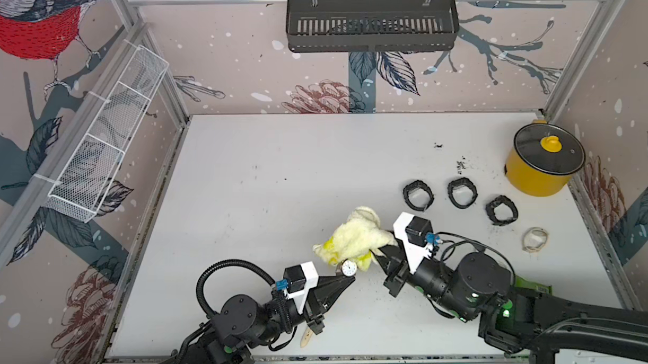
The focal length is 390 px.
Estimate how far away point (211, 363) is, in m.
0.596
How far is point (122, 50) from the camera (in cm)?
89.3
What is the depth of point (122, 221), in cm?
97.0
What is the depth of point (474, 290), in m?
0.494
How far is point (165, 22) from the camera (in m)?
1.023
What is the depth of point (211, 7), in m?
1.001
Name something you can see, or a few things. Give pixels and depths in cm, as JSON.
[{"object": "cream strap analog watch", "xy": [533, 238], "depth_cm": 95.9}, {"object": "yellow pot with glass lid", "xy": [543, 156], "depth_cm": 97.5}, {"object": "black hanging wire basket", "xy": [361, 22], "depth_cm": 107.9}]
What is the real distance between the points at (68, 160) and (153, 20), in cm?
48.4
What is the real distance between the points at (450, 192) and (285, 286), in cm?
57.9
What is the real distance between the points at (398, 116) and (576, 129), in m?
0.522
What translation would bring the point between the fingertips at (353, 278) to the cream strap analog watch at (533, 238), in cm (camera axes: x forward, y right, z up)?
27.4, 45.4, 0.6
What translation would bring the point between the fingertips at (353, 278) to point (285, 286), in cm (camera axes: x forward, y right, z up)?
-9.7, -10.5, 2.1
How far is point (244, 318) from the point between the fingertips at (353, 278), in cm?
20.0
